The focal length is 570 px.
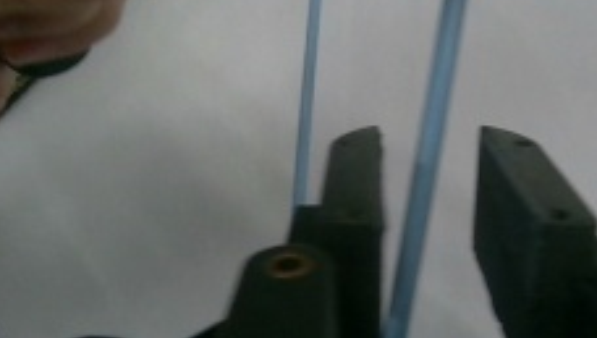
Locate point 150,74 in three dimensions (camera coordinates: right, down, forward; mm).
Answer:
(-77, -50, 312)

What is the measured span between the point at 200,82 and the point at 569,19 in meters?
0.179

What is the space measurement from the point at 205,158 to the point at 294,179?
4.9cm

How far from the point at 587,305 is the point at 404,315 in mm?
151

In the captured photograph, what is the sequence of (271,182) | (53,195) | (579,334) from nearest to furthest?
(579,334)
(271,182)
(53,195)

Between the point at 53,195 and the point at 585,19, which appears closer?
the point at 585,19

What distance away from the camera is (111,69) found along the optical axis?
32.5 cm

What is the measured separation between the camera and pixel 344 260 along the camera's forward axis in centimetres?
7.7

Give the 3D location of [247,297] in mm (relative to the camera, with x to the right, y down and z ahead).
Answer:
(-6, 15, 67)

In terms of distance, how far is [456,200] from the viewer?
0.221 m

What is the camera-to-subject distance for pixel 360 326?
0.258 ft

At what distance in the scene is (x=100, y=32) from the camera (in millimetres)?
136

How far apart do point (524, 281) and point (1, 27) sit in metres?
0.112

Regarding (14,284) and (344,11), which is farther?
(14,284)

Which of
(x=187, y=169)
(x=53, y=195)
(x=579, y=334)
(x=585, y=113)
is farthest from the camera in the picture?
(x=53, y=195)

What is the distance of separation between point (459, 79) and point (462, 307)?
0.095 metres

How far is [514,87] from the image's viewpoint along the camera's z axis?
0.225 m

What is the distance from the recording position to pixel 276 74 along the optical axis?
0.279m

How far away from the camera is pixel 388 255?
225 millimetres

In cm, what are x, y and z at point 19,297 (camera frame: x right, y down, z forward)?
(-13.2, 6.1, 29.5)

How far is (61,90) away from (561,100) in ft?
0.865

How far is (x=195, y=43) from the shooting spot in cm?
30.7

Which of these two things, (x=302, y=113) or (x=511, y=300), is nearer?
(x=511, y=300)
